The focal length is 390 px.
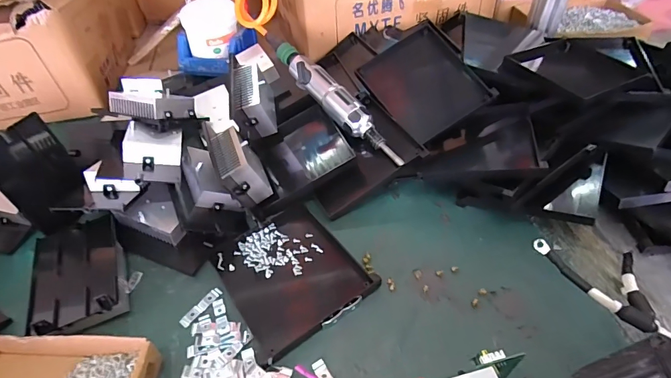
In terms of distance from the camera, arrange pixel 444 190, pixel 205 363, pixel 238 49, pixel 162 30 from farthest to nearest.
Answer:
pixel 162 30 > pixel 238 49 > pixel 444 190 > pixel 205 363

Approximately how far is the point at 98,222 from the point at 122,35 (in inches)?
19.13

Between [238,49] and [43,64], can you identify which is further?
[238,49]

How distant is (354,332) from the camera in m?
0.384

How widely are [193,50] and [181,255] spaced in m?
0.419

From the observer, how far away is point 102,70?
0.665 metres

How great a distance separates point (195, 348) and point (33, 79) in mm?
495

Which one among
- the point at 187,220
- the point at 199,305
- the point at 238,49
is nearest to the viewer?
the point at 199,305

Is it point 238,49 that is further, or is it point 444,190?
point 238,49

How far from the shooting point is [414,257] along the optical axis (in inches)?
17.32

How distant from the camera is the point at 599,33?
0.746 metres

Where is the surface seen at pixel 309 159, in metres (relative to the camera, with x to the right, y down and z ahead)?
(-0.042, -0.049, 0.642)

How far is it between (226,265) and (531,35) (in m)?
0.647

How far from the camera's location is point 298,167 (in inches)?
24.12

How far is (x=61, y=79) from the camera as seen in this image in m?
0.598

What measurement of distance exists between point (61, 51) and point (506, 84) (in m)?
0.653

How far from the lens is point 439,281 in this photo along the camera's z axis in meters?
0.419

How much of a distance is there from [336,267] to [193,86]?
0.501 meters

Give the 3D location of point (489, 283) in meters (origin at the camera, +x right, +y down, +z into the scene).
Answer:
(0.164, 0.101, 0.418)

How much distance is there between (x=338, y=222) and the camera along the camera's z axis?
47.8cm

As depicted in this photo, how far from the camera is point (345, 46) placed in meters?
0.671

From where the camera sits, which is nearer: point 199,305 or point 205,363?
point 205,363

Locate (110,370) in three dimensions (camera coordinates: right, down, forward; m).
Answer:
(-0.207, 0.167, 0.360)
